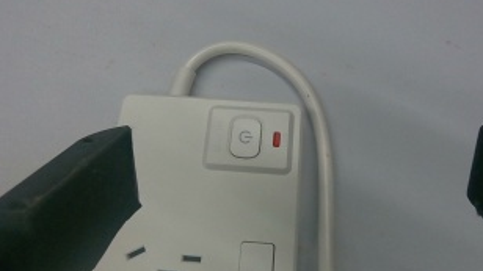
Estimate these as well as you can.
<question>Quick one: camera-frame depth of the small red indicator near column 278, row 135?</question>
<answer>about 15.0 cm</answer>
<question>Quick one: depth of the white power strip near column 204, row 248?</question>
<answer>about 13.9 cm</answer>
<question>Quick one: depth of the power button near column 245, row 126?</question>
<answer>about 15.1 cm</answer>
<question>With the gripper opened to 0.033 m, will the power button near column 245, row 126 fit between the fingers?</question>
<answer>yes</answer>
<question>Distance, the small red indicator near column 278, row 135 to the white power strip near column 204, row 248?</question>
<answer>about 5.6 cm</answer>
